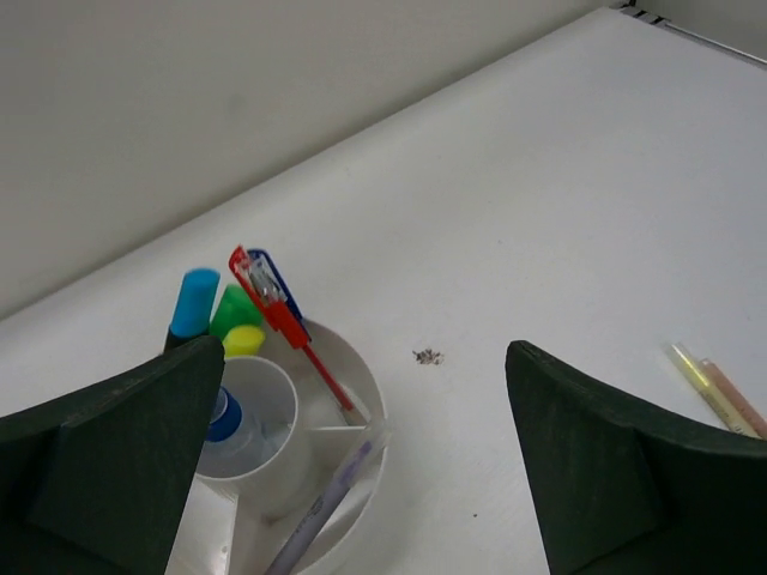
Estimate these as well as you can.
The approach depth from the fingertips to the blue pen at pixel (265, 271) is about 10 cm.
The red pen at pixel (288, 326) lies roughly 12 cm from the fingertips.
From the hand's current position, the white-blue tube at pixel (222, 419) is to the left.
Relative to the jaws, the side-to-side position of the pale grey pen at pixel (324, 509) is 2 cm to the left.
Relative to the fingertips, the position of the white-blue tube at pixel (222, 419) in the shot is lower.
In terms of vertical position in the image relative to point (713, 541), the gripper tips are further up.
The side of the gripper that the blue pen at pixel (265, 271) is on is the left.
